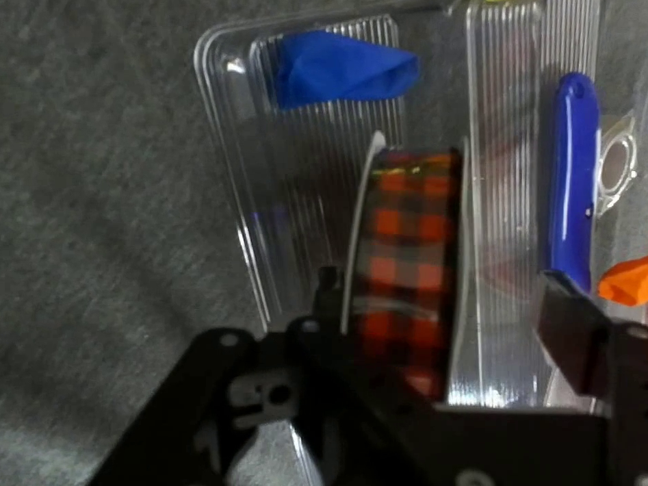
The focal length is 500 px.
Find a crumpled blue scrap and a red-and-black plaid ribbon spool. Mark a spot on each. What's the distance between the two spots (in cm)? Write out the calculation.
Crumpled blue scrap: at (343, 68), depth ≈ 15.8 cm
Red-and-black plaid ribbon spool: at (409, 261), depth ≈ 14.1 cm
Difference in the image plane ≈ 6.3 cm
Depth difference = 15.8 − 14.1 = 1.7 cm
Distance = √(difference in the image plane² + depth difference²) = √(6.3² + 1.7²) = 6.5 cm
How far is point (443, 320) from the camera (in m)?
0.134
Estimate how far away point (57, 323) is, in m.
0.149
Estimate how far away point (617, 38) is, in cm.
27.9
